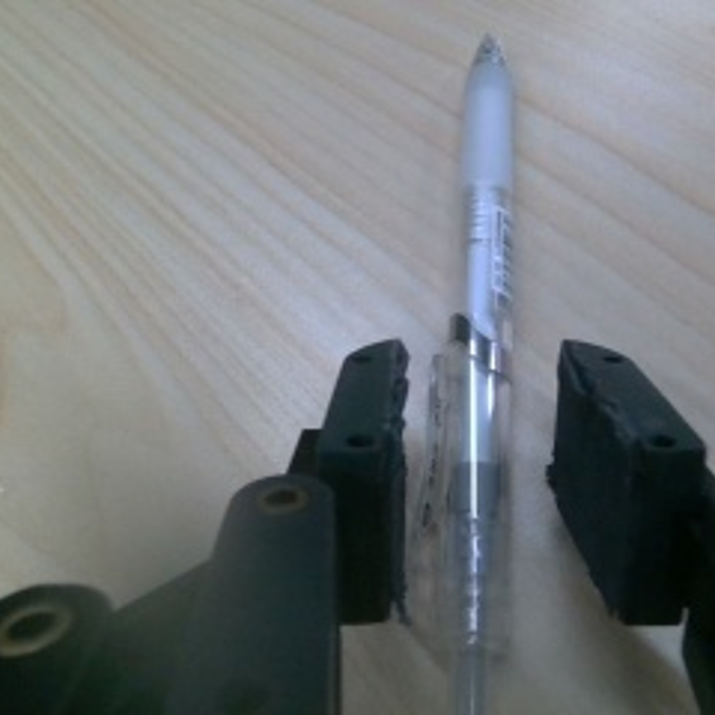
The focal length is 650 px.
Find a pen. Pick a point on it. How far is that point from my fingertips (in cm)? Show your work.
Where the fingertips would meet: pixel (476, 394), depth: about 11.2 cm
Pen: pixel (472, 364), depth: about 9.9 cm
Forward = object depth - fingertip depth = 9.9 - 11.2 = -1.3 cm
Right of the fingertips: about -0.2 cm
Down from the fingertips: about -0.5 cm
Distance = sqrt(forward^2 + right^2 + down^2) = sqrt((-1.3)^2 + (-0.2)^2 + (-0.5)^2) = 1.4 cm
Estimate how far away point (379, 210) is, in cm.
14.5
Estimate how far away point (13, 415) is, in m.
0.13
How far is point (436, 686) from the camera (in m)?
0.10
